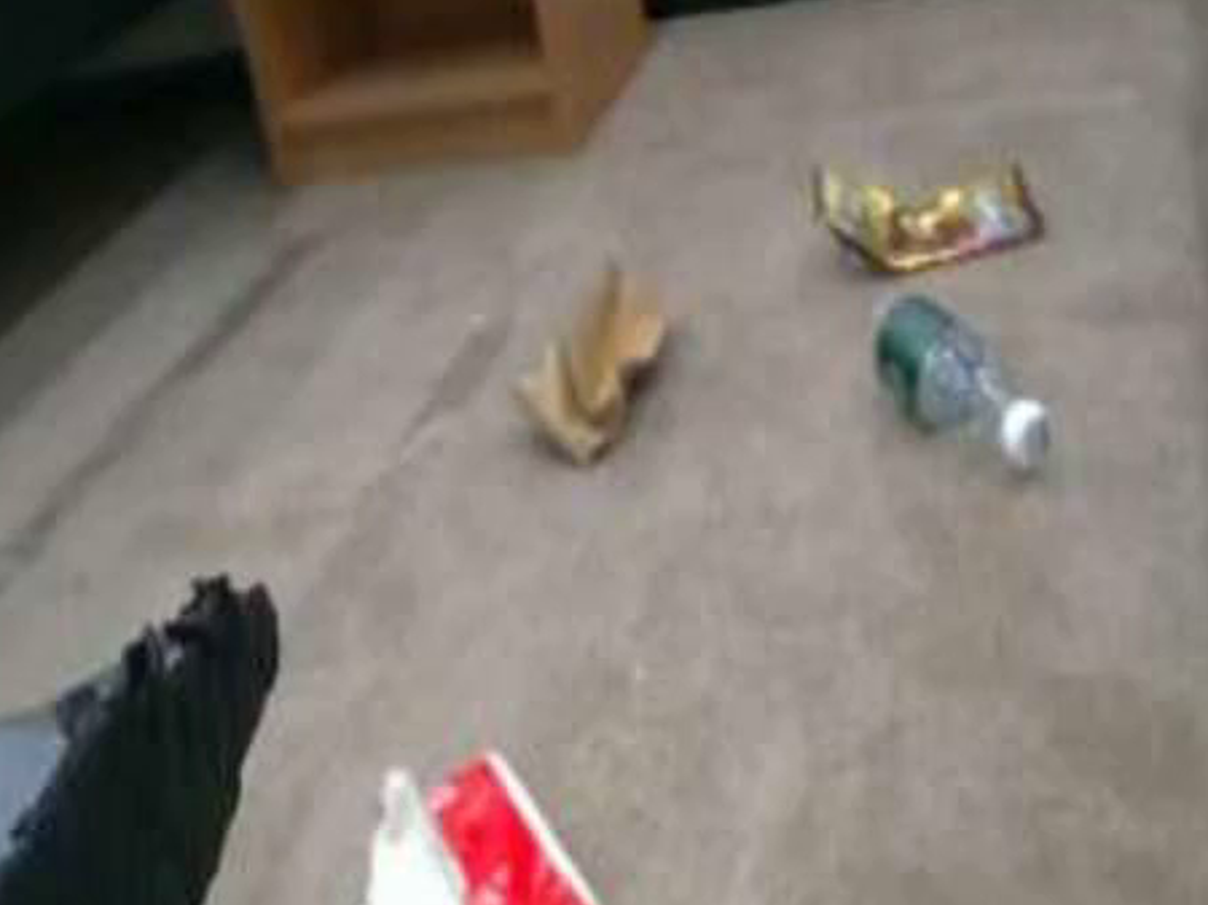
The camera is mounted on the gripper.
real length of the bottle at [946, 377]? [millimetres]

about 153 mm

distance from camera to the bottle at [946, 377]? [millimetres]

about 923 mm

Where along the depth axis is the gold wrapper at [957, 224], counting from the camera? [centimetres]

about 115.9 cm

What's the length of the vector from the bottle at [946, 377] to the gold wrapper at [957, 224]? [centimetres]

about 27.9 cm

